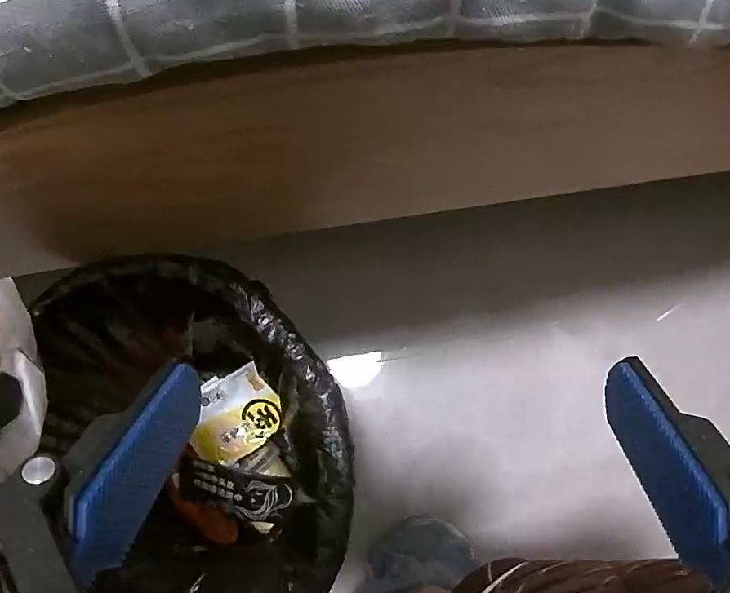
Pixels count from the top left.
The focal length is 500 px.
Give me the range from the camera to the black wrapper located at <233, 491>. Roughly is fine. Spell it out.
Forty-four centimetres
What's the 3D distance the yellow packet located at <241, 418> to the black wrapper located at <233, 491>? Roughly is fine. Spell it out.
Eight centimetres
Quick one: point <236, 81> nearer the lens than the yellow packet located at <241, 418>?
Yes
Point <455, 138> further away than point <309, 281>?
No
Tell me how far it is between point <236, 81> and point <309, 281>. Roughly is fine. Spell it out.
Forty centimetres
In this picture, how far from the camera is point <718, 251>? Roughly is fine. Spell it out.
Fifty-eight centimetres
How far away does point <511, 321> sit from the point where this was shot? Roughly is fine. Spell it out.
Fifty-six centimetres
